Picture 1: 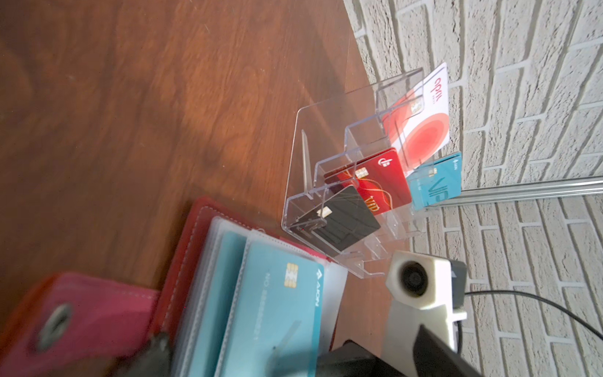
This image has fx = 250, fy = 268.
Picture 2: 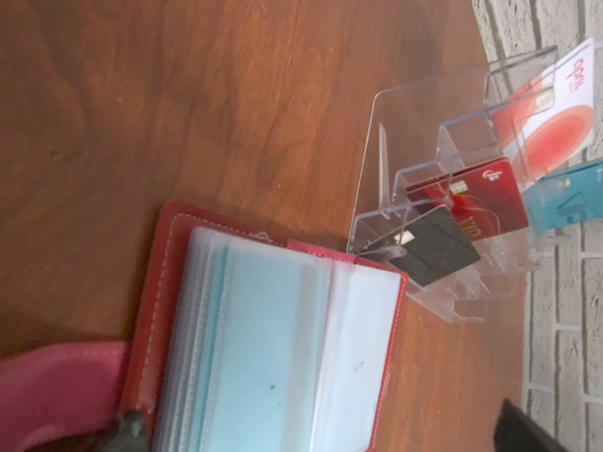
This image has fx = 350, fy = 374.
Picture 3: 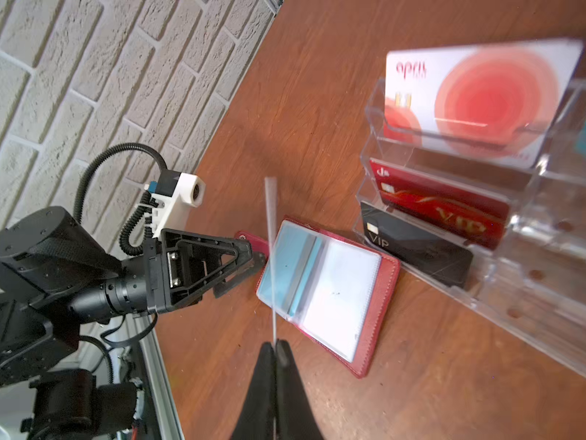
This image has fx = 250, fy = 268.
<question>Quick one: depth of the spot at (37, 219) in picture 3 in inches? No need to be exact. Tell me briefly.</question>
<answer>About 8 in from the camera.</answer>
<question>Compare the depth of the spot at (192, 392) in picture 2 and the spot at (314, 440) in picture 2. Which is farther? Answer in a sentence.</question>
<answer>The spot at (314, 440) in picture 2 is the more distant one.</answer>
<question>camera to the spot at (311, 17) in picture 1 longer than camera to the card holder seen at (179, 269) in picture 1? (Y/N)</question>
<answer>Y.</answer>
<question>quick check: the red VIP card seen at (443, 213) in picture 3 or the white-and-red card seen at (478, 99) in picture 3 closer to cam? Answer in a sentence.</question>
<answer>The white-and-red card is in front.</answer>
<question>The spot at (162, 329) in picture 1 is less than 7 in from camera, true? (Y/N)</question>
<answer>Y.</answer>
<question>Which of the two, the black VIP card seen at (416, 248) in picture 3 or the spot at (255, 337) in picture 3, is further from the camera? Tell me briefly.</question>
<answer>The spot at (255, 337) in picture 3, by depth.</answer>
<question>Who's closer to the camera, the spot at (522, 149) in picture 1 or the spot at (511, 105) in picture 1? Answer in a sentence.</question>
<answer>The spot at (511, 105) in picture 1 is nearer.</answer>
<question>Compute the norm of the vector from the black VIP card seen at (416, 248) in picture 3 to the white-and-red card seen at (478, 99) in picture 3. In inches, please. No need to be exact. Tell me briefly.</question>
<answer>roughly 4 in</answer>
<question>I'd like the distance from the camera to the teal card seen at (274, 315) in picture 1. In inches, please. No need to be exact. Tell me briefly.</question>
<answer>Around 4 in.</answer>
